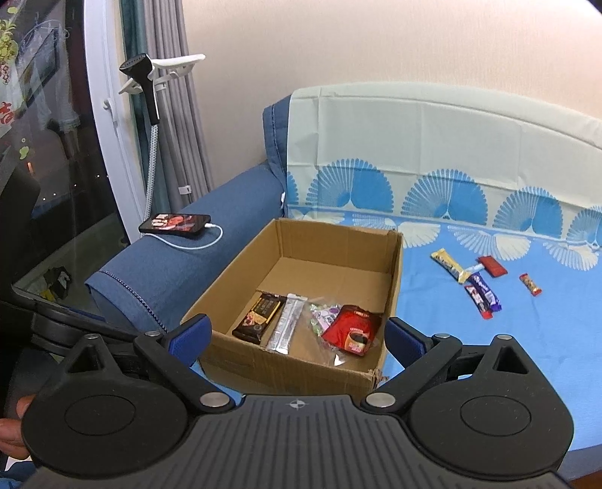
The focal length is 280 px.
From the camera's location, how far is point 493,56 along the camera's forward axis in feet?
1.874

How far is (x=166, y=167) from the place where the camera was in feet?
3.105

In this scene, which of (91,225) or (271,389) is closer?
(271,389)

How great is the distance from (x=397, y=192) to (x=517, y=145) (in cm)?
41.5

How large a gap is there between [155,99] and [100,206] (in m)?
0.655

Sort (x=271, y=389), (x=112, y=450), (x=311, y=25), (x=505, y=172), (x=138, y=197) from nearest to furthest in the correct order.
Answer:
(x=112, y=450)
(x=271, y=389)
(x=505, y=172)
(x=311, y=25)
(x=138, y=197)

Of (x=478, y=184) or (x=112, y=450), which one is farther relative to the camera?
(x=478, y=184)

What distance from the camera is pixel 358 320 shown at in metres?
0.461

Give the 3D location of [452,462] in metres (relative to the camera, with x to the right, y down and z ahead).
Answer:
(0.027, 0.038, 0.034)

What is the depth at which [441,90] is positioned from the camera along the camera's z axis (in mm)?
634

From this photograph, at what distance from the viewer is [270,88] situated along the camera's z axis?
94.2 cm

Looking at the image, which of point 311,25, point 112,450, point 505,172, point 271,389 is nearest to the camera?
point 112,450

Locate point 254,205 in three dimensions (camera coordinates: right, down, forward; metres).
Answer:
(-0.119, -0.121, 0.732)

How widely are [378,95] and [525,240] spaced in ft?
2.020

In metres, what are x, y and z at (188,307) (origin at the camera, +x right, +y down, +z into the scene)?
(-0.205, 0.103, 0.488)

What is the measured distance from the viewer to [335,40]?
0.758m

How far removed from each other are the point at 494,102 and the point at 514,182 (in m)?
0.244

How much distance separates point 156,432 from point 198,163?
1247mm

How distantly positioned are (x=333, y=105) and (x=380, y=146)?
189 mm

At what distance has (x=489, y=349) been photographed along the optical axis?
74 millimetres

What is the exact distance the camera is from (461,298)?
52.5 cm

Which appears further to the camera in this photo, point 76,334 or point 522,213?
point 522,213

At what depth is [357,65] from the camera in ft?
2.568
